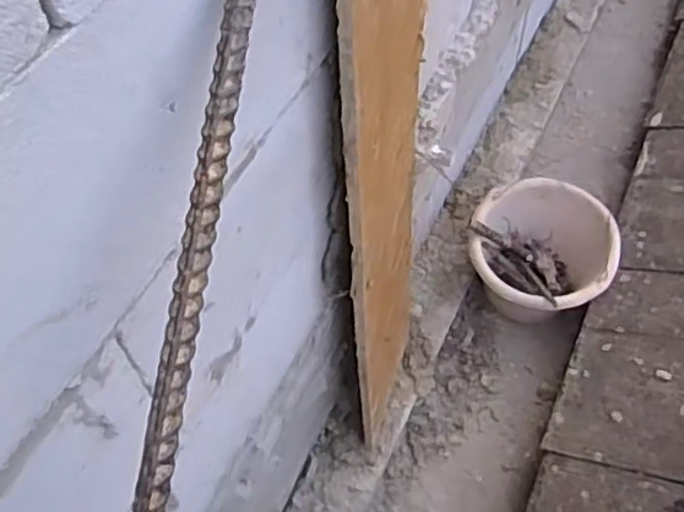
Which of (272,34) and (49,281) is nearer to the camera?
(49,281)

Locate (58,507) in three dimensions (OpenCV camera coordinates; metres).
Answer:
(-0.194, 0.172, 0.519)

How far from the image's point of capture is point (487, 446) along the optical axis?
54.85 inches

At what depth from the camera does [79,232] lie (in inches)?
16.32

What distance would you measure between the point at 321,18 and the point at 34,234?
0.305m

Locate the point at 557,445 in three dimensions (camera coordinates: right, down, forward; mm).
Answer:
(357, 312, 1208)

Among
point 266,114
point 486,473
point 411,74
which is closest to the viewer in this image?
point 266,114

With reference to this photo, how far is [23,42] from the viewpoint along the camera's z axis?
12.96 inches

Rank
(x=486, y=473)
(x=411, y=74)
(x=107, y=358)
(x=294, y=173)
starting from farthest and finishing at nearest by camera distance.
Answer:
(x=486, y=473), (x=411, y=74), (x=294, y=173), (x=107, y=358)

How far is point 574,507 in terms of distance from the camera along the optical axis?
1.134 metres

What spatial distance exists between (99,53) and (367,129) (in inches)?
13.90

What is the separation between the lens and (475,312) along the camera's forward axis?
152.6cm

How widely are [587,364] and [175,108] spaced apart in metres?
1.022

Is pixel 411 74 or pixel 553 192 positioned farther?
pixel 553 192

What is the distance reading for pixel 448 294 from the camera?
1.477 metres

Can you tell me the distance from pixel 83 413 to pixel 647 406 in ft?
3.174

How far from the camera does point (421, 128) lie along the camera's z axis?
1.037 metres

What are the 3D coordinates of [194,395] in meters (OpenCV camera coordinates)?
(-0.131, 0.123, 0.664)

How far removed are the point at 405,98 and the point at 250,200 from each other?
0.309m

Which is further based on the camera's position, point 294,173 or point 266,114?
point 294,173

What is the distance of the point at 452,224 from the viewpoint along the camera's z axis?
60.85 inches

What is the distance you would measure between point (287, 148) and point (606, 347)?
868mm

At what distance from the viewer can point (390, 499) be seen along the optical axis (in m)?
1.352
